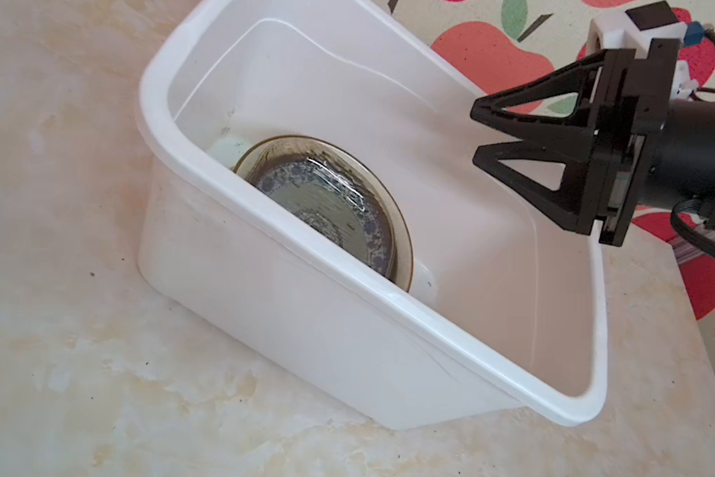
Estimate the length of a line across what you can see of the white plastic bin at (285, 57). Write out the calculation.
True size ≈ 32.0 cm
Opposite edges: (154, 58), (599, 409)
Apparent size = sqrt((599 - 154)^2 + (409 - 58)^2) = 567 px
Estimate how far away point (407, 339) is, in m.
0.286
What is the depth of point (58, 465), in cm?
30.3
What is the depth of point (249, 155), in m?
0.392
